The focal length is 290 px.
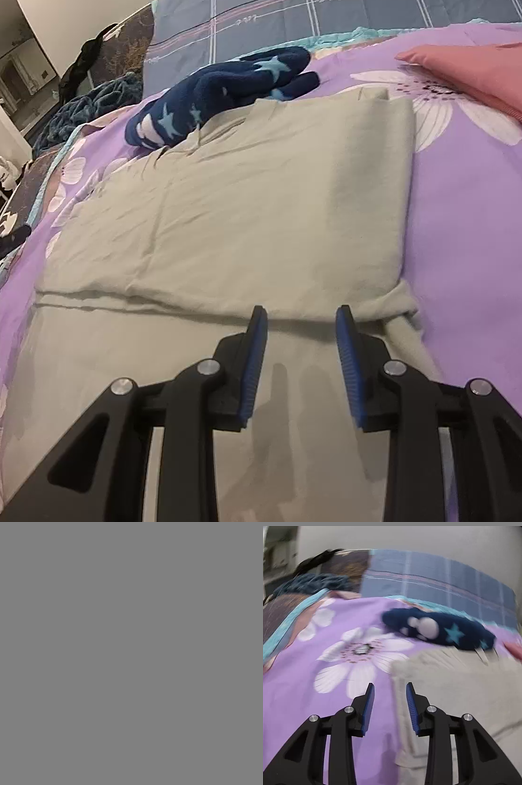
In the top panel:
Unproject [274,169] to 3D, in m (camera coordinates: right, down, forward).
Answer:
(0.009, -0.071, 0.220)

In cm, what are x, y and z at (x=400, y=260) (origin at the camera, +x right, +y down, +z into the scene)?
(6.9, 0.0, 13.3)

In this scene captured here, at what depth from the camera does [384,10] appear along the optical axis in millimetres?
495

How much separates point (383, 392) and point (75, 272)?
1.066 feet

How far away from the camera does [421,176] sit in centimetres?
15.5

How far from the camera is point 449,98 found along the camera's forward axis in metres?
0.191

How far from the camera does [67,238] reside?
1.153 feet

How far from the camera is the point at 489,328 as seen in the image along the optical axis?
95 mm

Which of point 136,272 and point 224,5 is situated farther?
point 224,5

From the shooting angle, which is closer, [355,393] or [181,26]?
[355,393]

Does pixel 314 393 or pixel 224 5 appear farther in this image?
pixel 224 5

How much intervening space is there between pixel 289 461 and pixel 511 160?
21.0cm

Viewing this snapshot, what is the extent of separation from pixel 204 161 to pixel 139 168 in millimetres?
146

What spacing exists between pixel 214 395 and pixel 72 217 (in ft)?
1.377

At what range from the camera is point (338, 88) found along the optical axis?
27.6 centimetres

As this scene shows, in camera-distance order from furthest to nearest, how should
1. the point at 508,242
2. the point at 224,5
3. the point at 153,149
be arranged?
the point at 224,5
the point at 153,149
the point at 508,242

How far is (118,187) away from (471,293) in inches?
16.07

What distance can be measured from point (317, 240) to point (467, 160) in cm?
11.1

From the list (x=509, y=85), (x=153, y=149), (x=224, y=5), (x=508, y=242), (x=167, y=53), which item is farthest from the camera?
(x=167, y=53)

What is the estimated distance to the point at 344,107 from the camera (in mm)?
229

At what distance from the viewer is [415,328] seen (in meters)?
0.114

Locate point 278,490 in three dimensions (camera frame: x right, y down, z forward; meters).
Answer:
(0.004, 0.103, 0.100)

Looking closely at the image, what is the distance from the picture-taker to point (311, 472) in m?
0.099
